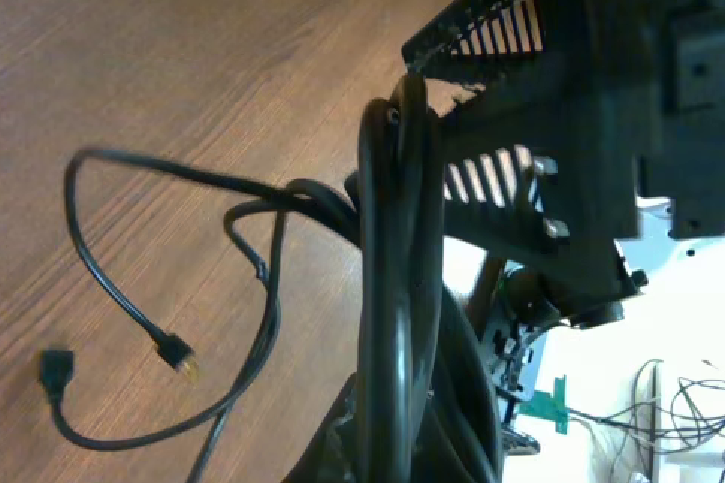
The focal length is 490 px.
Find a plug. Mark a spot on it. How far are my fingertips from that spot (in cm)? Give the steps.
Where the fingertips would meet: at (386, 400), depth ≈ 9.5 cm
Plug: at (56, 374), depth ≈ 35.1 cm
Ahead = object depth - fingertip depth = 35.1 - 9.5 = 25.6 cm
Right of the fingertips ≈ -24.4 cm
Down from the fingertips ≈ 7.3 cm
Distance = √(ahead² + right² + down²) = √(25.6² + (-24.4)² + 7.3²) = 36.1 cm
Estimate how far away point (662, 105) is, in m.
0.11
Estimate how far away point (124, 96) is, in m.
0.46
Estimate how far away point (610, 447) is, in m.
1.58
